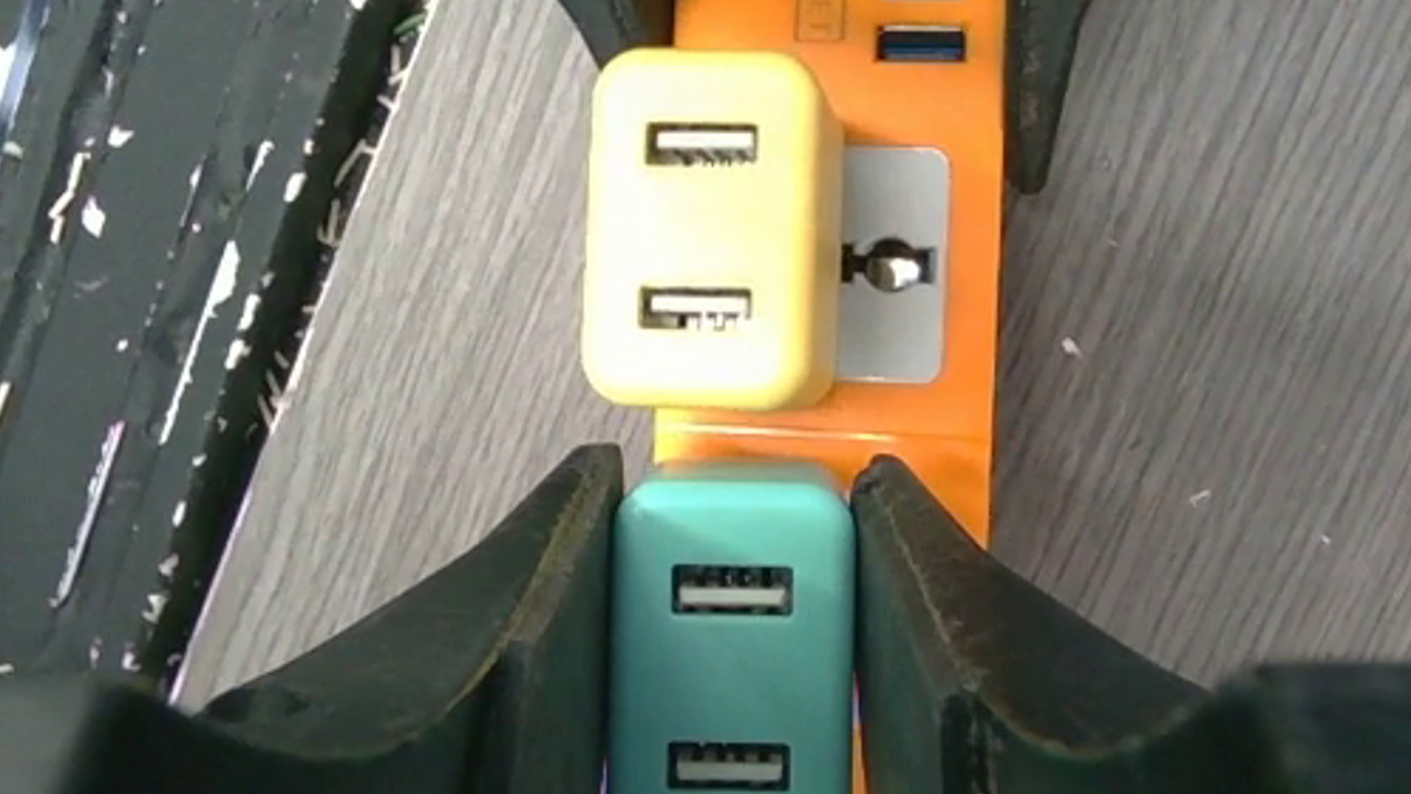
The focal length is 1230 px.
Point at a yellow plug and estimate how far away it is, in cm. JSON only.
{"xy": [715, 146], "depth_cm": 13.4}
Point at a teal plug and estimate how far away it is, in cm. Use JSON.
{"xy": [732, 534], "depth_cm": 12.4}
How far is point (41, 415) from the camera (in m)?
0.23
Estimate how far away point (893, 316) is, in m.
0.17
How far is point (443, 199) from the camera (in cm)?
22.2
